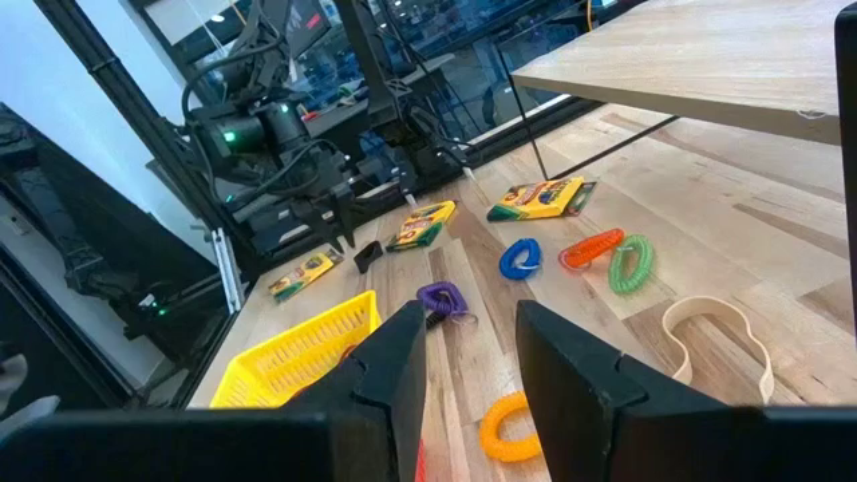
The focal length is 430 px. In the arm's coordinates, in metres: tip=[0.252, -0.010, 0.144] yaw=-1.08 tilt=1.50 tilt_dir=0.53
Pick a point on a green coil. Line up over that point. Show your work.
Green coil: at (623, 285)
Going straight down, the gripper lands: below the picture
Error right in the picture ≈ 0.067 m
Error up in the picture ≈ 0.193 m
Picture right, in the arm's axes = (cos(yaw), sin(yaw)) = (cos(-1.08), sin(-1.08)) = (0.471, -0.882)
Picture up, in the arm's axes = (-sin(yaw), cos(yaw)) = (0.882, 0.471)
Move = error right × picture right + error up × picture up = 0.067 × (0.471, -0.882) + 0.193 × (0.882, 0.471) = (0.202, 0.032) m
New position = tip + move = (0.252, -0.010) + (0.202, 0.032) = (0.454, 0.022) m
Distance to move = √(0.202² + 0.032²) = 0.205 m
Lined up to begin with (within 0.02 m)? 0.205 ≥ 0.02, so no
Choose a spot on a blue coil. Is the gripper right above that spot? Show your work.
Blue coil: at (516, 272)
Going straight down, the gripper lands: below the picture
Error right in the picture ≈ -0.008 m
Error up in the picture ≈ 0.266 m
Picture right, in the arm's axes = (cos(yaw), sin(yaw)) = (cos(-1.08), sin(-1.08)) = (0.471, -0.882)
Picture up, in the arm's axes = (-sin(yaw), cos(yaw)) = (0.882, 0.471)
Move = error right × picture right + error up × picture up = -0.008 × (0.471, -0.882) + 0.266 × (0.882, 0.471) = (0.231, 0.132) m
New position = tip + move = (0.252, -0.010) + (0.231, 0.132) = (0.483, 0.122) m
Distance to move = √(0.231² + 0.132²) = 0.266 m
Lined up (within 0.02 m)? 0.266 ≥ 0.02, so no
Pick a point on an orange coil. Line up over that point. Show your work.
Orange coil: at (596, 245)
Going straight down, the gripper lands: below the picture
Error right in the picture ≈ 0.067 m
Error up in the picture ≈ 0.252 m
Picture right, in the arm's axes = (cos(yaw), sin(yaw)) = (cos(-1.08), sin(-1.08)) = (0.471, -0.882)
Picture up, in the arm's axes = (-sin(yaw), cos(yaw)) = (0.882, 0.471)
Move = error right × picture right + error up × picture up = 0.067 × (0.471, -0.882) + 0.252 × (0.882, 0.471) = (0.254, 0.060) m
New position = tip + move = (0.252, -0.010) + (0.254, 0.060) = (0.506, 0.050) m
Distance to move = √(0.254² + 0.060²) = 0.261 m
Lined up to begin with (within 0.02 m)? 0.261 ≥ 0.02, so no
